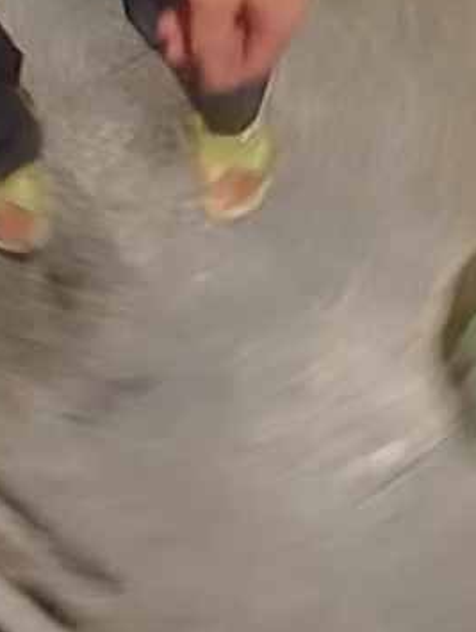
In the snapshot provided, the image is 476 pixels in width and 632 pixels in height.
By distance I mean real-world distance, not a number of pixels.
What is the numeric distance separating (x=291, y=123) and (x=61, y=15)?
0.311m

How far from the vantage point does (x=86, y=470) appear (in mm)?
1191

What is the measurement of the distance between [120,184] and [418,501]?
0.517m

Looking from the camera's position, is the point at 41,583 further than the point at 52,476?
No

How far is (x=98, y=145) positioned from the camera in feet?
3.983

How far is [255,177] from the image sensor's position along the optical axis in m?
1.140

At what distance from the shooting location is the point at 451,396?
3.837 ft

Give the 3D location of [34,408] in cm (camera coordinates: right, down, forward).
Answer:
(-23.5, 10.6, 119.7)

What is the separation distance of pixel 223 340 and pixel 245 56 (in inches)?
28.71

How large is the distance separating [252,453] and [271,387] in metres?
0.079

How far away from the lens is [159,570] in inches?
46.49

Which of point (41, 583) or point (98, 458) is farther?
point (98, 458)

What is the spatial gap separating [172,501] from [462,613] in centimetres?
35.8

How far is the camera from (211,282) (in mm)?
1197

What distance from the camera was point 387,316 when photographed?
1.158 metres

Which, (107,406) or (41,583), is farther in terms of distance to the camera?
(107,406)

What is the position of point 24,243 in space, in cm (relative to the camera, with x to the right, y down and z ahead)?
(-25.2, -8.8, 120.1)

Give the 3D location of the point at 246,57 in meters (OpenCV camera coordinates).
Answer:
(0.004, -0.127, 0.479)

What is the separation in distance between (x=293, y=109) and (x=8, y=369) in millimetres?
460

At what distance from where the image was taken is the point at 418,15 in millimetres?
1217

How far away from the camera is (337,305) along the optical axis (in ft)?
3.842
